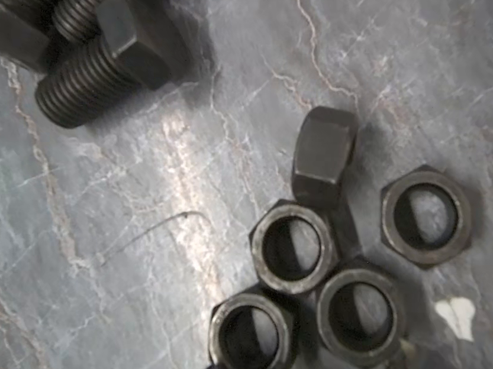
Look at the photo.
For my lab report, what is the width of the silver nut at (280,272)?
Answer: roughly 2.1 centimeters
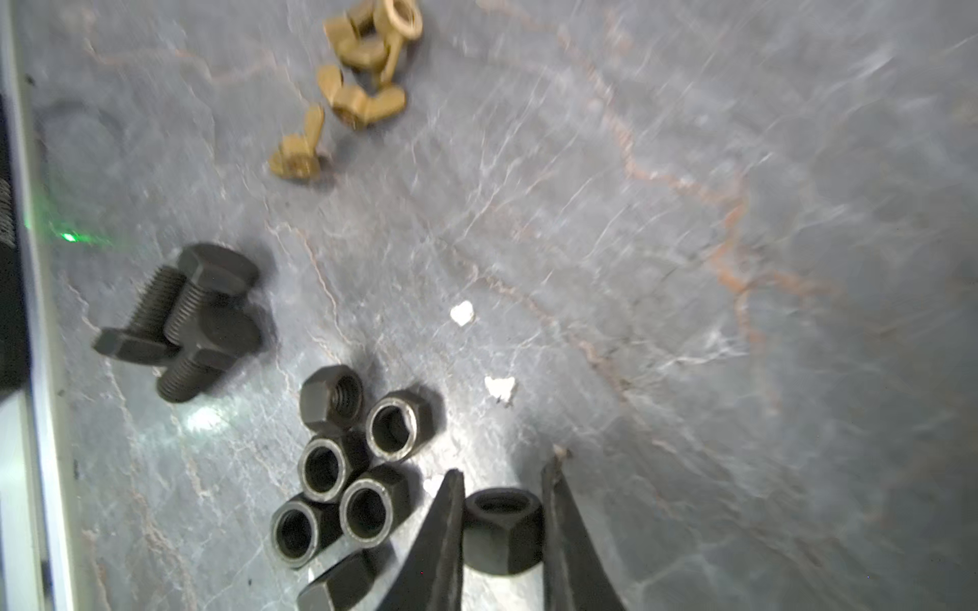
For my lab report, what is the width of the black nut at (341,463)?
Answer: roughly 2.5 centimeters
